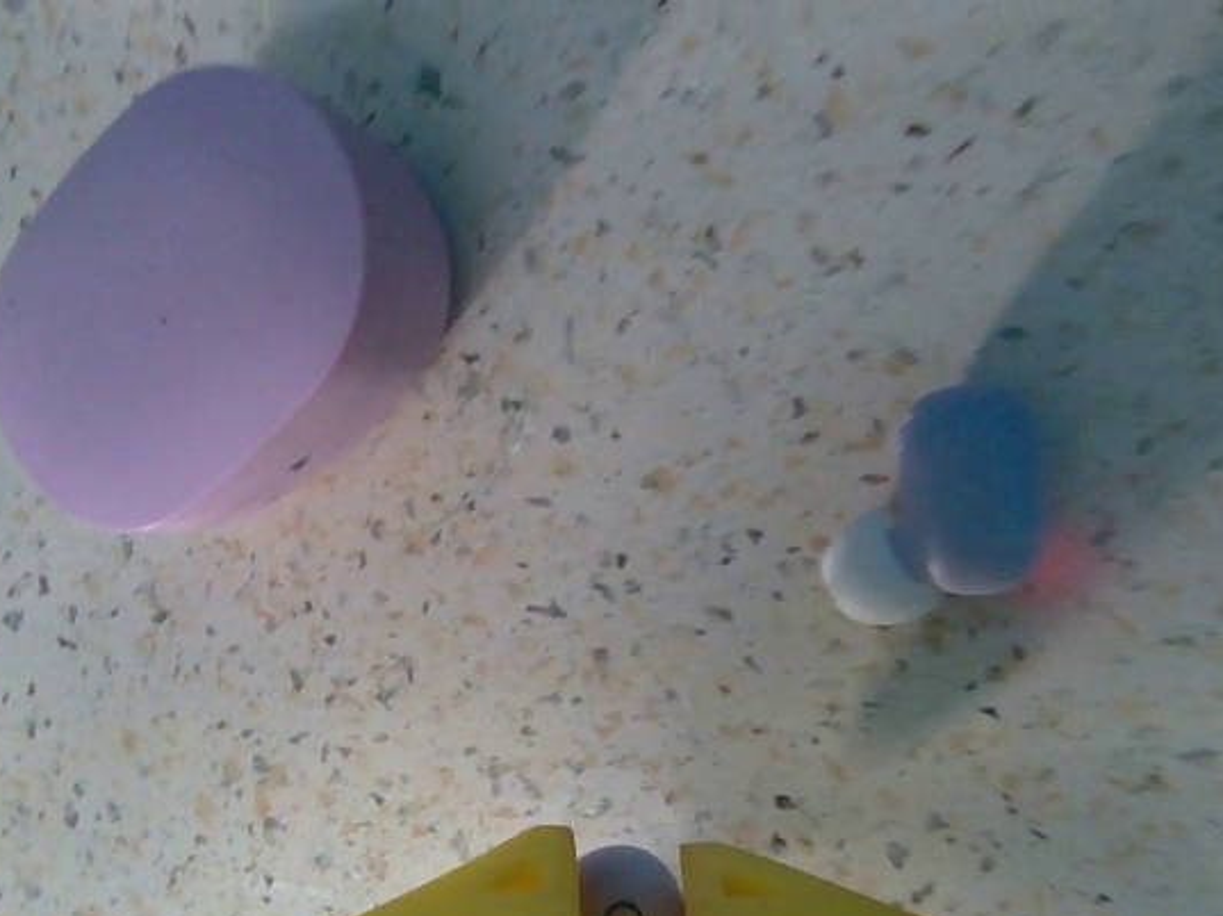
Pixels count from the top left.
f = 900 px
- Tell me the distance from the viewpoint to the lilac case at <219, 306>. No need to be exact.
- Roughly 0.09 m.
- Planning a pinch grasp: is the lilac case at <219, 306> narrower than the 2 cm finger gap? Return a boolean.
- False
